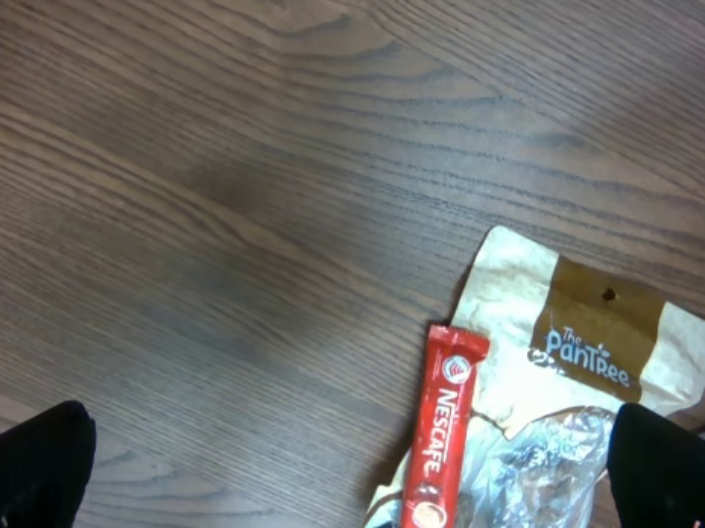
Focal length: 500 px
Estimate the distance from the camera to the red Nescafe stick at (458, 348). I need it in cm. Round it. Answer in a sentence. As far as I can tell, the red Nescafe stick at (458, 348) is 27 centimetres from the camera.
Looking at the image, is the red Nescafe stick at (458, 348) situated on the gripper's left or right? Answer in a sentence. To line up with the red Nescafe stick at (458, 348), the gripper must shift right.
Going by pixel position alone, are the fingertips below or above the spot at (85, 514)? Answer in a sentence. In the image, the fingertips are above the spot at (85, 514).
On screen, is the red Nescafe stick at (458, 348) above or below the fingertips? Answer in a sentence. The red Nescafe stick at (458, 348) appears above the fingertips in the image.
